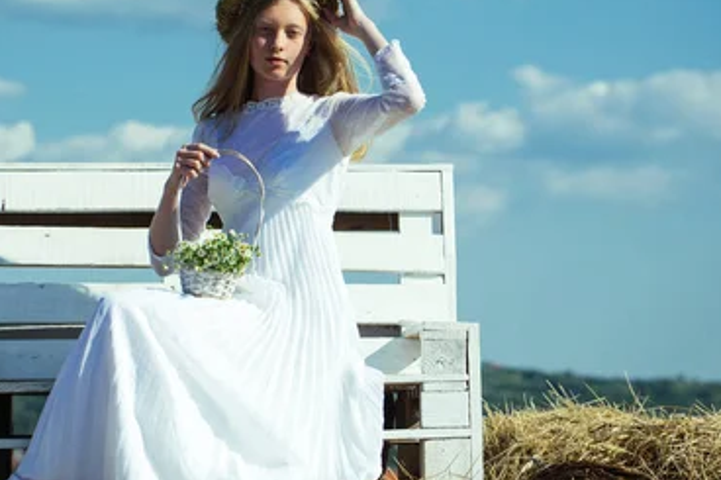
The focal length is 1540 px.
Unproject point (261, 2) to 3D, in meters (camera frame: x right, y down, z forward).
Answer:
(-0.32, -0.77, 4.96)

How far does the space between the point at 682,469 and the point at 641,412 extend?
67 cm

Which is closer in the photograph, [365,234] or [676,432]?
[676,432]

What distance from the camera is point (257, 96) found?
5096mm

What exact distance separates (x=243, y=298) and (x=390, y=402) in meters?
1.44

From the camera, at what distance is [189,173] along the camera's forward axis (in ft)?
15.4

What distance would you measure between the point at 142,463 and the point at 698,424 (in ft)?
6.91

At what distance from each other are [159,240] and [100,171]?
1.19m

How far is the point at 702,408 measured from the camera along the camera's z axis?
5.69m

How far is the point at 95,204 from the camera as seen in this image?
5984mm

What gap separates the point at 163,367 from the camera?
13.6ft

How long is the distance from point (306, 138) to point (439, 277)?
57.8 inches

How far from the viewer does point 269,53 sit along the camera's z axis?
16.2 ft

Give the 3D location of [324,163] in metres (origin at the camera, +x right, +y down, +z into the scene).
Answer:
(-0.11, -0.24, 4.85)

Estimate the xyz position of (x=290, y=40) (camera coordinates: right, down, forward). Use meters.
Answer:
(-0.22, -0.65, 4.95)

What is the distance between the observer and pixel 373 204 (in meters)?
6.13

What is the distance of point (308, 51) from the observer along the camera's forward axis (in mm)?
5114

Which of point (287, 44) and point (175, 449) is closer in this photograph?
point (175, 449)

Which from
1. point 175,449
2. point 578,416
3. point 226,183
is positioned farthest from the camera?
point 578,416

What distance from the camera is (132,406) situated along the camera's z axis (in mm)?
4109

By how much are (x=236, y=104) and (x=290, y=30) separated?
0.32 metres

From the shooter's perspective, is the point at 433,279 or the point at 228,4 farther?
the point at 433,279

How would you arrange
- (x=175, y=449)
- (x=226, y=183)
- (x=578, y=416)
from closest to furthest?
(x=175, y=449) < (x=226, y=183) < (x=578, y=416)
